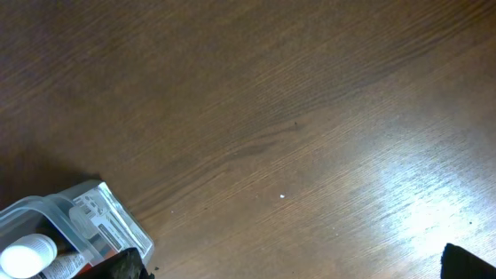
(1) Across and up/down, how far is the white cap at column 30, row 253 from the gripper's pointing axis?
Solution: 19.5 centimetres to the left / 8.7 centimetres down
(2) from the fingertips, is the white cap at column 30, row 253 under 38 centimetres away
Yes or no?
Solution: yes
